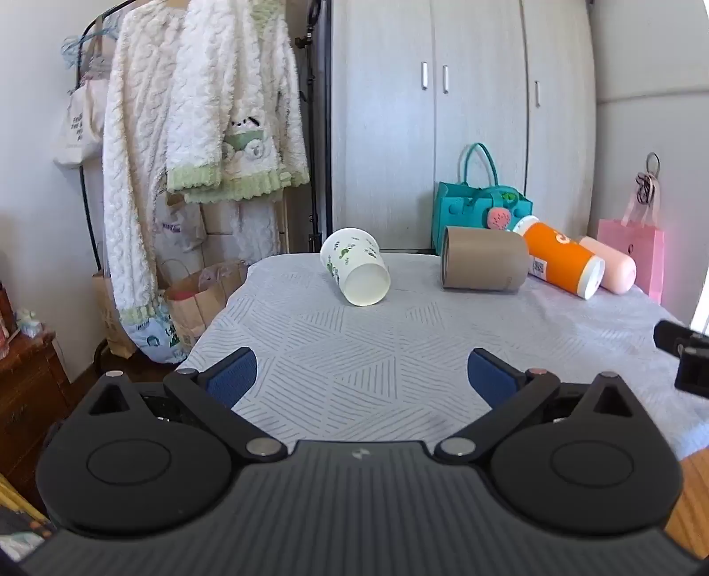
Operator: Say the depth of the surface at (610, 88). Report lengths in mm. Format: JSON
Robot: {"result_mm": 825}
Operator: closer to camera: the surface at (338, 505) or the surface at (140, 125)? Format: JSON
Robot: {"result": "surface at (338, 505)"}
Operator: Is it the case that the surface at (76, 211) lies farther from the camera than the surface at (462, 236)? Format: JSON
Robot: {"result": true}
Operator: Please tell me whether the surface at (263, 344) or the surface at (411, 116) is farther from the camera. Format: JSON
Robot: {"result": "surface at (411, 116)"}
